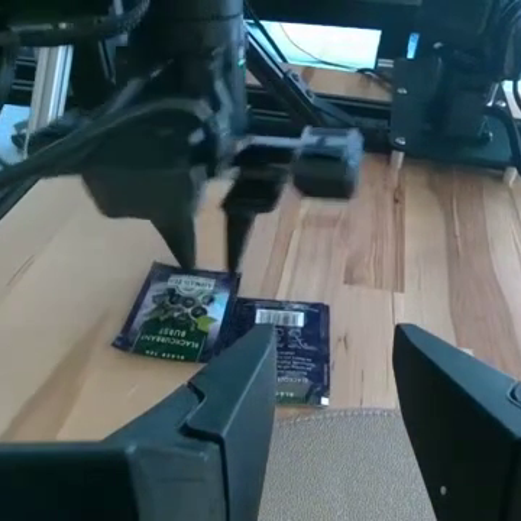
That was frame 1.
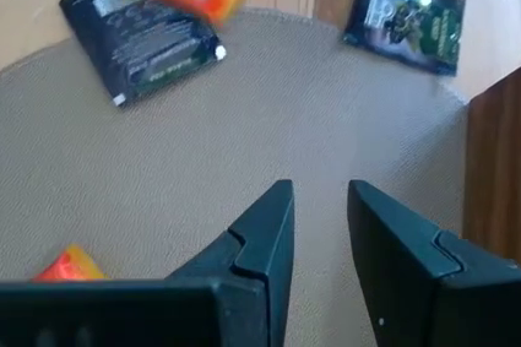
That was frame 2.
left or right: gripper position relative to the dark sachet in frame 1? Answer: right
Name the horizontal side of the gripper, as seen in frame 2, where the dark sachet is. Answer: right
